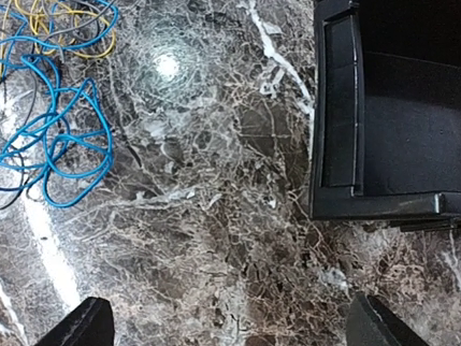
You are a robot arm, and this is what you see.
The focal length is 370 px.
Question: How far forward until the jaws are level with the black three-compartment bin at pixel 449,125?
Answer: approximately 5.0 inches

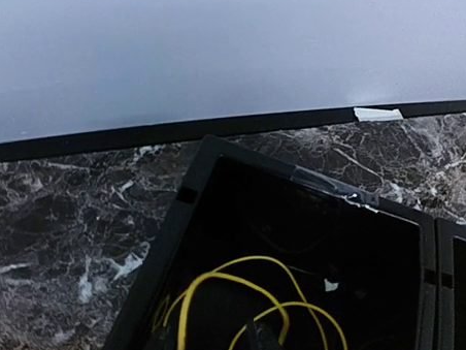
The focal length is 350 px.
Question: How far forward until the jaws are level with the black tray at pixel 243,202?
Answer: approximately 3.2 inches

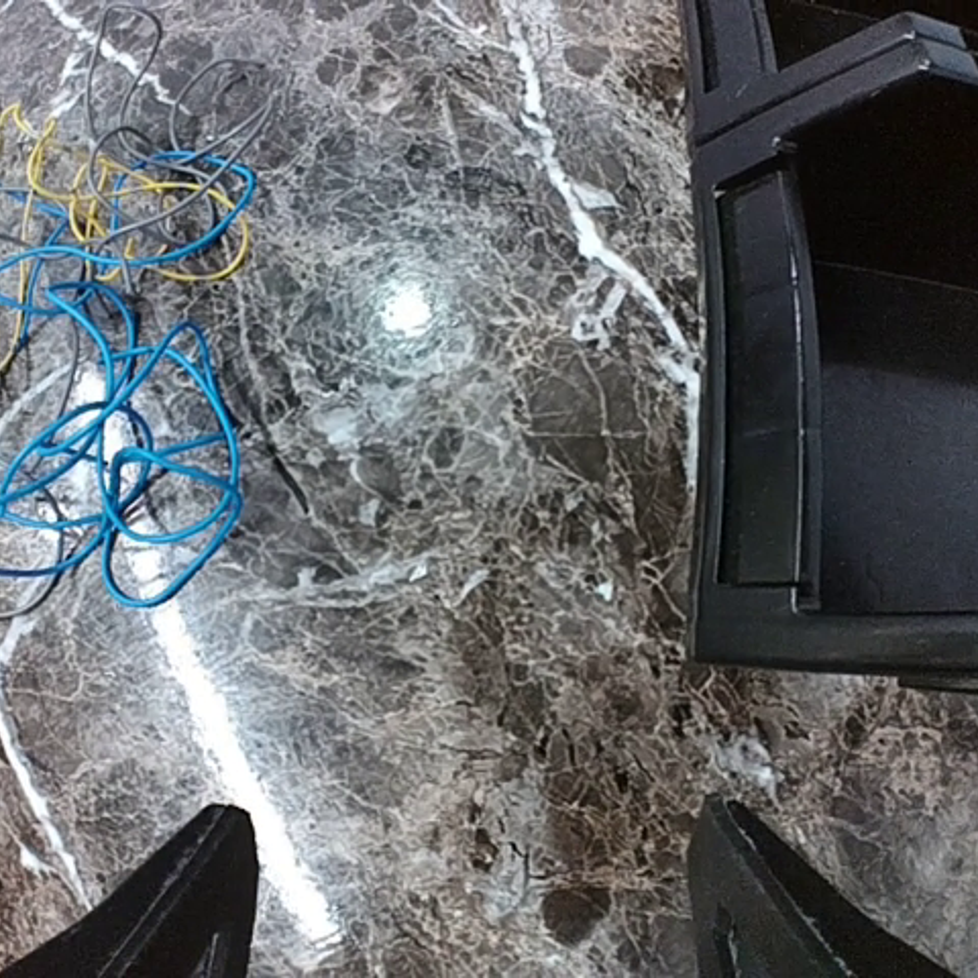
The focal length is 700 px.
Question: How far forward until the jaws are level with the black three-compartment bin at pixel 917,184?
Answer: approximately 3.5 inches

